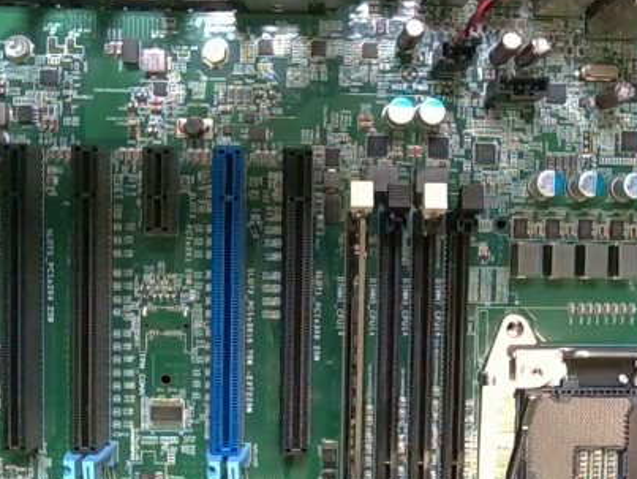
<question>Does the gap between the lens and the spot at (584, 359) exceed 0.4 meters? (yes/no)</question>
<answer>no</answer>
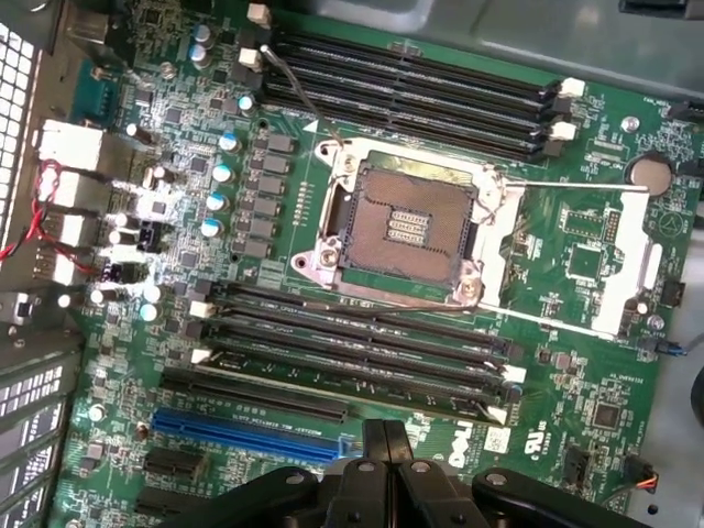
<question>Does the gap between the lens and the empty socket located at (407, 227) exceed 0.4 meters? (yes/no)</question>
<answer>no</answer>
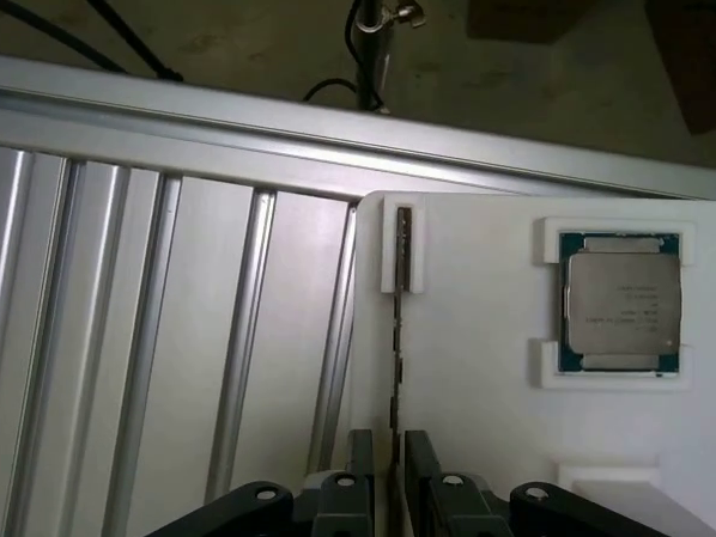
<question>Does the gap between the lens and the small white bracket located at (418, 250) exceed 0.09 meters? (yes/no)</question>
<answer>yes</answer>
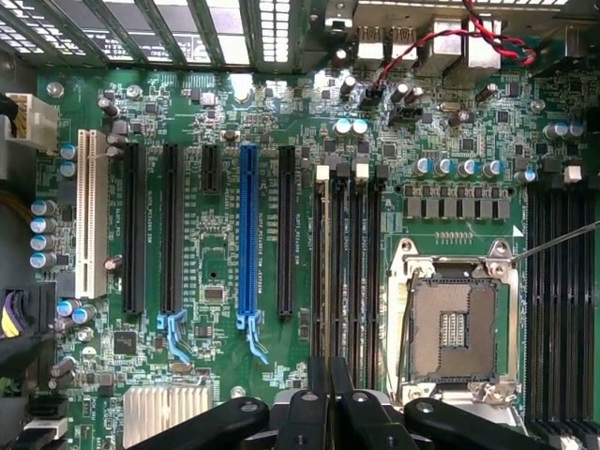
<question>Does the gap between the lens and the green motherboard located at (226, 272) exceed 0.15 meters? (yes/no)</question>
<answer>yes</answer>
